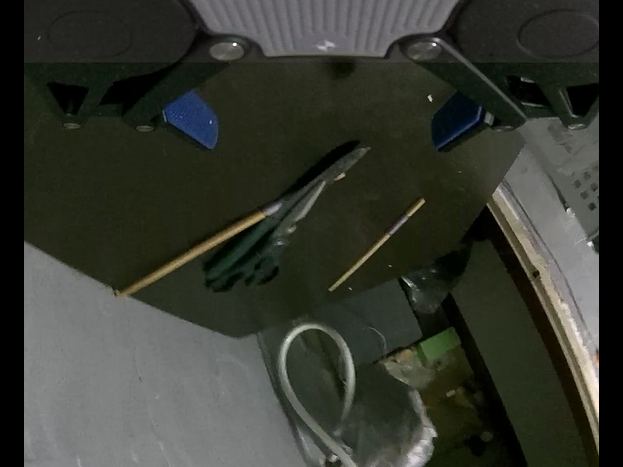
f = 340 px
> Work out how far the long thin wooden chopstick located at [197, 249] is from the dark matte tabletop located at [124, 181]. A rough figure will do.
roughly 106 mm
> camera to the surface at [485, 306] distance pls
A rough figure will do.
1886 mm.
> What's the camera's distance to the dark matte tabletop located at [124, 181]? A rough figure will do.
It's about 176 mm away.
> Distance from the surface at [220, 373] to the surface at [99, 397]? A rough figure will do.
About 298 mm apart.
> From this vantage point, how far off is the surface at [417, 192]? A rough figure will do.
That's 345 mm.
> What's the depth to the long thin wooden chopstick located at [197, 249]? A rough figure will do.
The camera is 271 mm from the long thin wooden chopstick located at [197, 249].
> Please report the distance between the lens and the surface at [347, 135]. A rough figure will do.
About 221 mm.
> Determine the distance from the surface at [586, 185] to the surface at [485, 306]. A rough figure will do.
They're about 1999 mm apart.
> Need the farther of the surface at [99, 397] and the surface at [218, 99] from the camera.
The surface at [99, 397] is the farther one.
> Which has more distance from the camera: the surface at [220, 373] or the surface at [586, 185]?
The surface at [220, 373], it's more distant.
